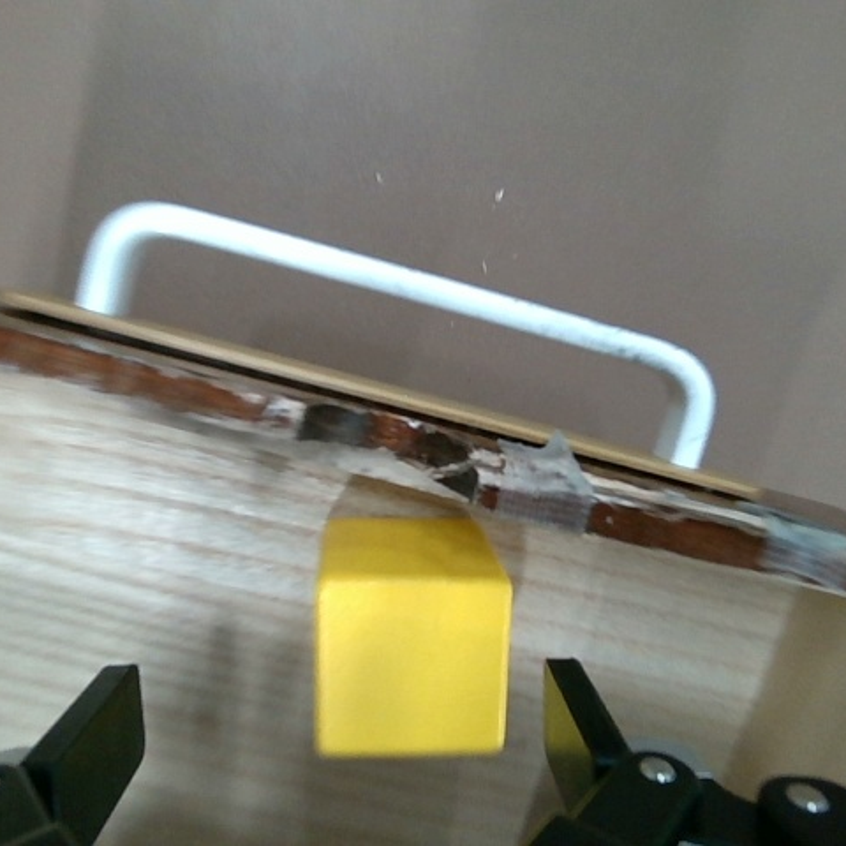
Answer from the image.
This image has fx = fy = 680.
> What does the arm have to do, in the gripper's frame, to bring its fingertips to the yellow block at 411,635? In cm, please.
right by 1.5 cm, up by 1.6 cm, back by 1.3 cm
